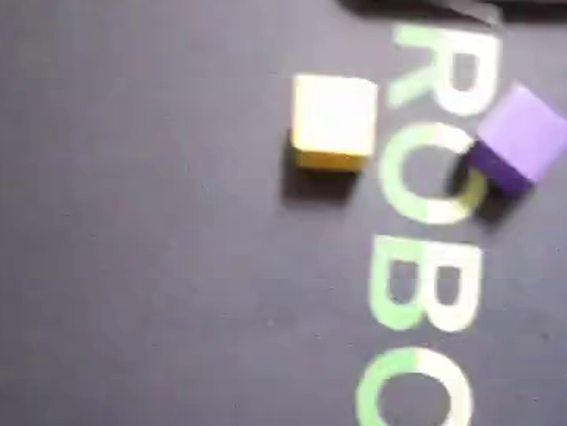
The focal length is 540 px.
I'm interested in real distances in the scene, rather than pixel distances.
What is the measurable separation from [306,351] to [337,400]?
0.076 feet

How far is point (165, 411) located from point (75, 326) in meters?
0.047

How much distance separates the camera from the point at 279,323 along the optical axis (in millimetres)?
217

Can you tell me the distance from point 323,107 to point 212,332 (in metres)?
0.097

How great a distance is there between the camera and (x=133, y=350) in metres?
0.217

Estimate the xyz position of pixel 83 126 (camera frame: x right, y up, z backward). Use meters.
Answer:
(-0.076, 0.033, -0.223)

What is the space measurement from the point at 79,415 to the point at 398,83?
0.593 ft

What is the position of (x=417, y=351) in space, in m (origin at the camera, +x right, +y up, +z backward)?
(0.054, -0.056, -0.214)

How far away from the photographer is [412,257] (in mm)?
217

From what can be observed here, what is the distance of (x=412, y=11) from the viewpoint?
0.227 m

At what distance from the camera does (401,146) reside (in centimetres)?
22.1

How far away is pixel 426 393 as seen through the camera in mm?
213

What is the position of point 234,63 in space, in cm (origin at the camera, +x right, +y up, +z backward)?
(-1.9, 6.0, -22.5)

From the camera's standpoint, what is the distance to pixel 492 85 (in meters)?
0.223

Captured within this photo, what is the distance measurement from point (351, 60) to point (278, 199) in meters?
0.065

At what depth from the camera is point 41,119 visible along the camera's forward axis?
0.733ft

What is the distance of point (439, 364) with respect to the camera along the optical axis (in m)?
0.214

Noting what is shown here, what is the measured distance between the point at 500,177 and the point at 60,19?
0.599 feet
